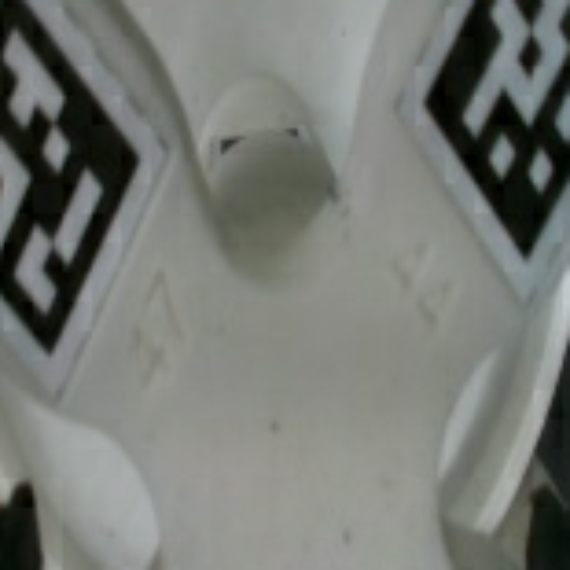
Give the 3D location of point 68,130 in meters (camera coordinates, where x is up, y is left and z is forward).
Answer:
(0.011, 0.028, 0.073)

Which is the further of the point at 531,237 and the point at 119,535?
the point at 119,535

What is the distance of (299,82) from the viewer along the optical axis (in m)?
0.183

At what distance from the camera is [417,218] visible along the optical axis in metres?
0.080

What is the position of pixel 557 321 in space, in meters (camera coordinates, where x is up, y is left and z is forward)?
(-0.006, -0.086, 0.191)

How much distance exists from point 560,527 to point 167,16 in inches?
5.37

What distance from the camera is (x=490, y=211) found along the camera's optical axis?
0.079 metres

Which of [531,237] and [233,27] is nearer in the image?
[531,237]

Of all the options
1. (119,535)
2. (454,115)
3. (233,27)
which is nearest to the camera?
(454,115)

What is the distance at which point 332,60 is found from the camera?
0.183m

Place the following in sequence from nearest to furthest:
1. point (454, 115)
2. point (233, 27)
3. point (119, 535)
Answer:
point (454, 115)
point (233, 27)
point (119, 535)

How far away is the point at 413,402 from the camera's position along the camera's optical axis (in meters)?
0.085

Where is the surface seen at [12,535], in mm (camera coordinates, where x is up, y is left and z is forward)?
(-18, 34, 72)

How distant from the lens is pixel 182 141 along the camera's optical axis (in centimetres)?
7.5

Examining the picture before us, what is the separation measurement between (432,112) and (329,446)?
30mm

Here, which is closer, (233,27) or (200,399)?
(200,399)

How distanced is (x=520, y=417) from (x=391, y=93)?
142 millimetres

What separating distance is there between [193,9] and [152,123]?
110 mm

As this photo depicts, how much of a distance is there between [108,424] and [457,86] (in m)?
0.054

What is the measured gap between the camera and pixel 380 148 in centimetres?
7.9

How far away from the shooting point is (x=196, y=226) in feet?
0.254

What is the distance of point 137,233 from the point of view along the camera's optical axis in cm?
7.7

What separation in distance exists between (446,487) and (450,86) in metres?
0.150
